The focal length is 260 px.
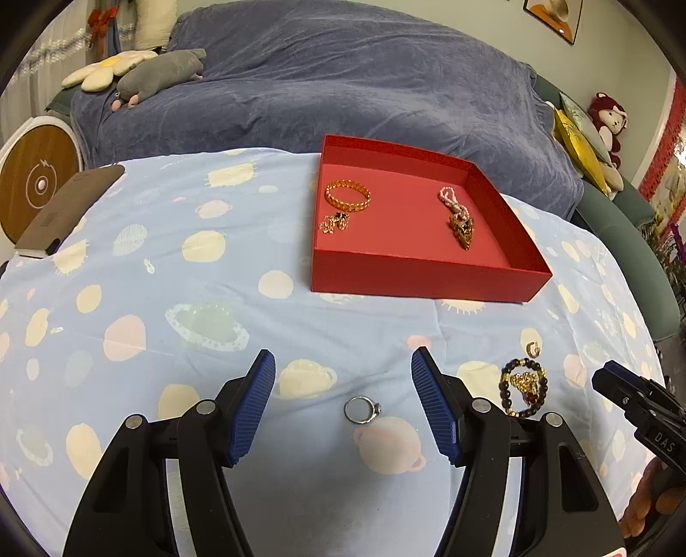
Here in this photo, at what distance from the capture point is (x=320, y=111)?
2.188ft

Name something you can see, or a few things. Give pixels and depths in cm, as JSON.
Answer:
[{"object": "desk", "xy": [172, 266], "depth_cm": 20.9}]

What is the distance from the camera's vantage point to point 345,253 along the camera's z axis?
0.186 meters

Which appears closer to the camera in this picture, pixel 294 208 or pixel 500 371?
pixel 500 371

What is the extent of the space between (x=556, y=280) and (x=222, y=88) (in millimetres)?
1059

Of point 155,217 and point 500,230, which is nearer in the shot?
point 155,217

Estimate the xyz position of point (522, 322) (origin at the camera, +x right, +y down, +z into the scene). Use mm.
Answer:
(189, 37, 237)

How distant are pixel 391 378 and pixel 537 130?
4.788 ft

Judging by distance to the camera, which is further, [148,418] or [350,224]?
[350,224]

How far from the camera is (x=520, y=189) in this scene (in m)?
0.808

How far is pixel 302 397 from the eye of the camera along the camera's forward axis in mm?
164

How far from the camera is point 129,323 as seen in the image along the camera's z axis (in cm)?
16.6

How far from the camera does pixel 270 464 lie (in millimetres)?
132

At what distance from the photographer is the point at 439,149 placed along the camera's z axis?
0.741 m

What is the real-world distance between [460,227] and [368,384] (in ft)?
0.729

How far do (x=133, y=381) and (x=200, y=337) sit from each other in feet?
0.222

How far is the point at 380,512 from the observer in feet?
0.399

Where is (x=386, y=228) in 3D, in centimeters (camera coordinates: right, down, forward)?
(4.6, -6.7, 28.9)
